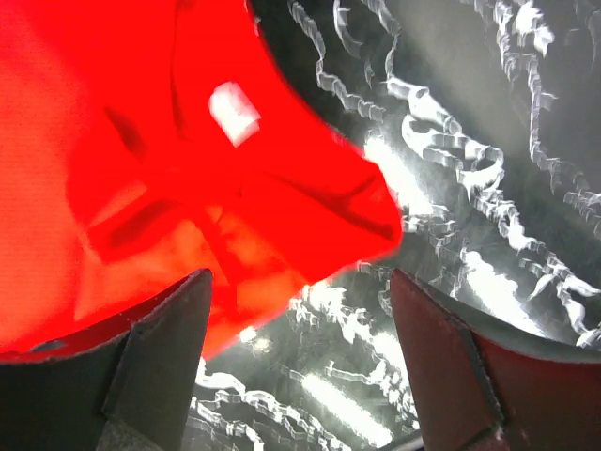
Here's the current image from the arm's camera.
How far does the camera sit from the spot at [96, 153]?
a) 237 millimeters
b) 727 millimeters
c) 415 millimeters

a) 237 millimeters

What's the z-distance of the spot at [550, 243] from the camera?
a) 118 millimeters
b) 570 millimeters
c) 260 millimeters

c) 260 millimeters

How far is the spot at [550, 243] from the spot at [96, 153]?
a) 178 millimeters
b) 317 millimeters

b) 317 millimeters

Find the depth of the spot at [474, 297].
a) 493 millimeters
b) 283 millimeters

b) 283 millimeters

